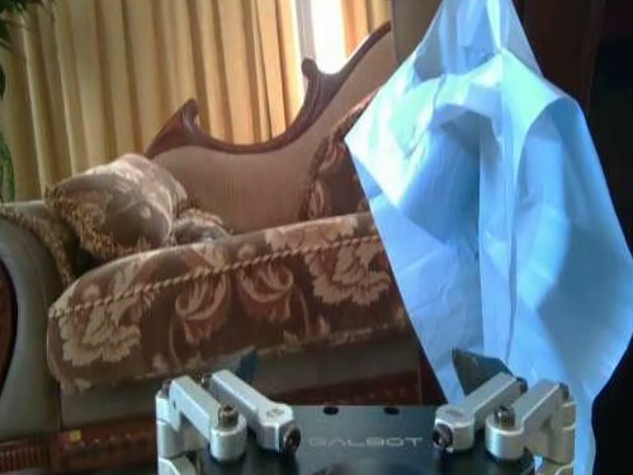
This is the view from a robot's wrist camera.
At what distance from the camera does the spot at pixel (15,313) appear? approx. 105.0 cm
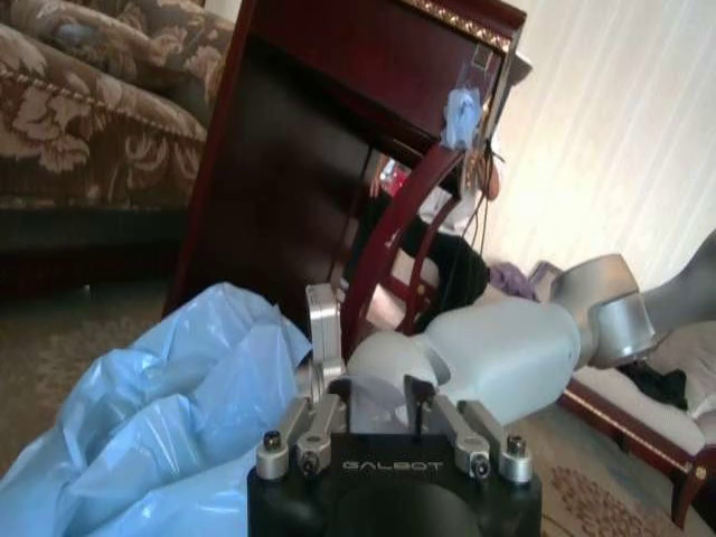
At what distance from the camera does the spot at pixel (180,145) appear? approx. 101.5 cm
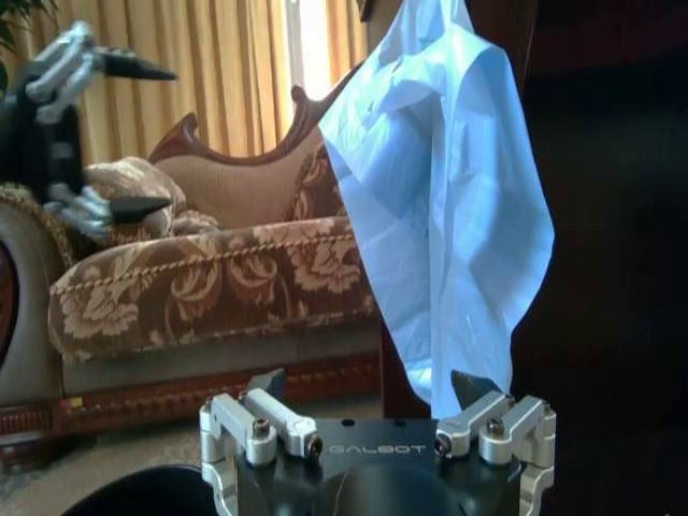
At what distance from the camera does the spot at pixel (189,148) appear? approx. 184.0 cm
